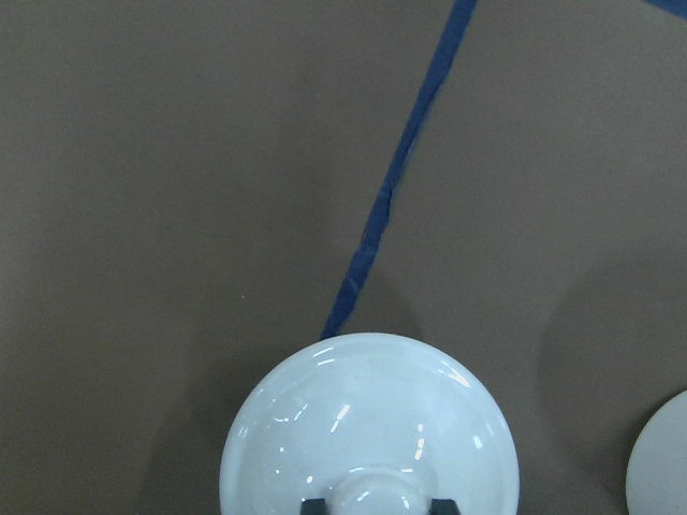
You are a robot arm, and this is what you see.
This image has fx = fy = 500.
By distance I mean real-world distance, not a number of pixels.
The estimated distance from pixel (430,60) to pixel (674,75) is 12 centimeters.
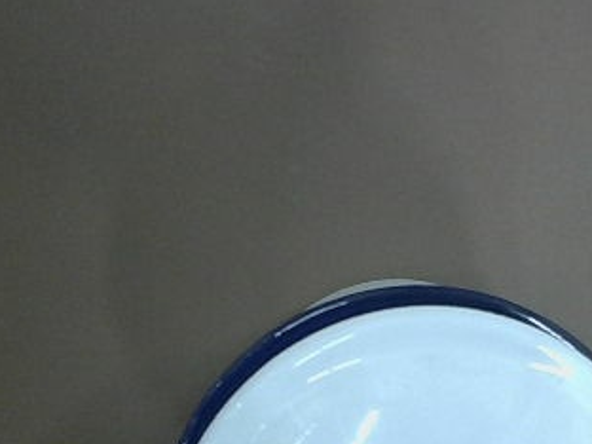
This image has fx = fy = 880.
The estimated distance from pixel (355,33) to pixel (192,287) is 10 centimeters.
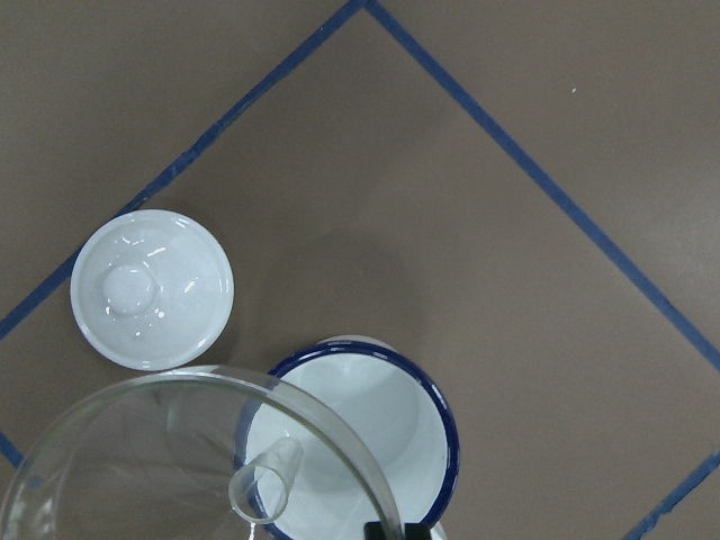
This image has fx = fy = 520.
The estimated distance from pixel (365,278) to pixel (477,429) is 13 centimeters.
